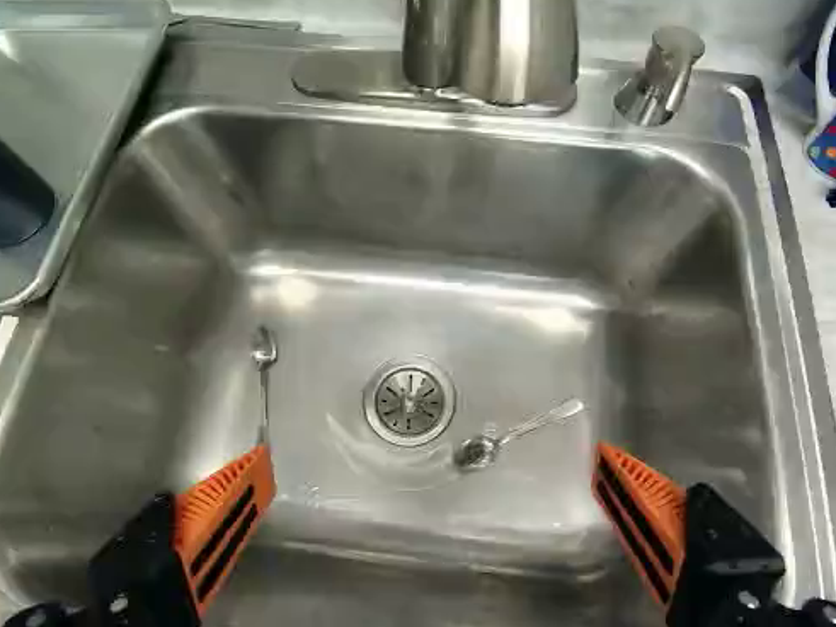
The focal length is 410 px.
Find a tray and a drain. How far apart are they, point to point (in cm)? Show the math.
Tray: at (51, 70), depth ≈ 38.3 cm
Drain: at (407, 394), depth ≈ 50.2 cm
Gap in the image plane ≈ 46.9 cm
Depth gap = 50.2 - 38.3 = 11.9 cm
Total distance = √(gap in the image plane² + depth gap²) = √(46.9² + 11.9²) = 48.4 cm
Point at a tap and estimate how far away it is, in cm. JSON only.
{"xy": [649, 97], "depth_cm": 34.6}
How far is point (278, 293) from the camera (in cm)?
52.2
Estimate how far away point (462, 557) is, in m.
0.440
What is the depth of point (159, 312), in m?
0.396
